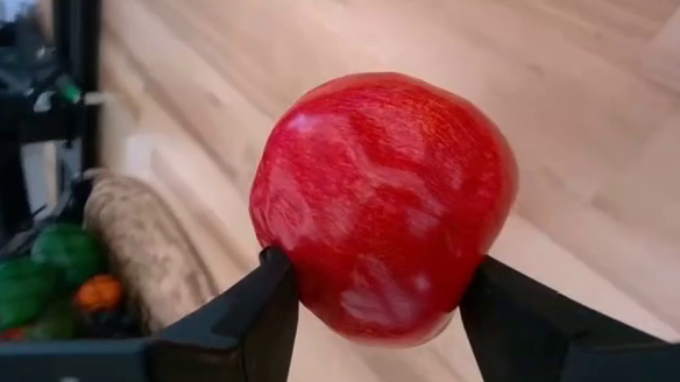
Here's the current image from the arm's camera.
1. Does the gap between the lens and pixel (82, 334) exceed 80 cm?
Nope.
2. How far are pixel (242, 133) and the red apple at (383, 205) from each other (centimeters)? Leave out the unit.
22.0
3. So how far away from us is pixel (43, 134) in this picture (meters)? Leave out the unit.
0.436
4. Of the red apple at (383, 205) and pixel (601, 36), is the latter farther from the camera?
Yep.
